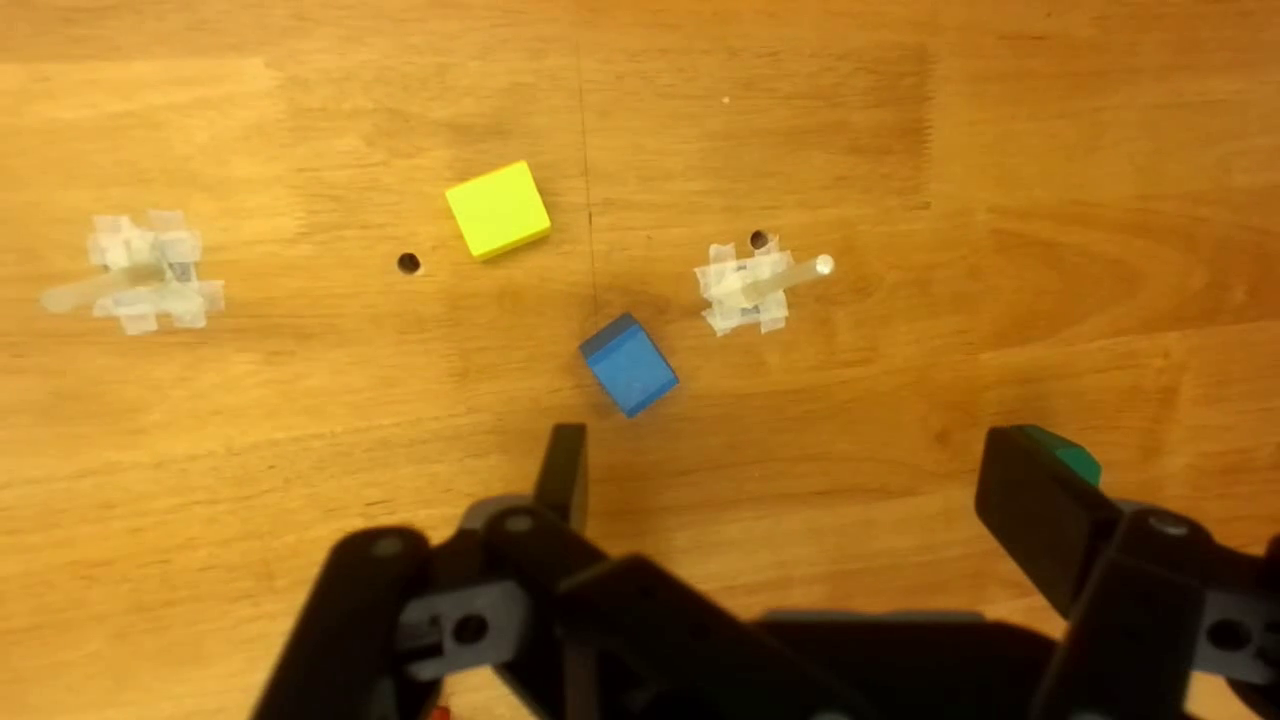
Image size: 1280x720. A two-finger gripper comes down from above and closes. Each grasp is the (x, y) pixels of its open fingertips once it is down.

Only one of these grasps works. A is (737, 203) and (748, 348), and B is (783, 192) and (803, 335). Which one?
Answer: B

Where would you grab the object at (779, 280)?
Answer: [[758, 256], [816, 284]]

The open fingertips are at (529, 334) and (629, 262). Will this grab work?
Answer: No

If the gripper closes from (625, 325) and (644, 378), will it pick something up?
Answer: No

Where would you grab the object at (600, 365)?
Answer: [[579, 392], [668, 326]]

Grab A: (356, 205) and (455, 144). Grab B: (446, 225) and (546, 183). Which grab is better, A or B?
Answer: B

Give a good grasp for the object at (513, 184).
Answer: [[436, 231], [559, 184]]

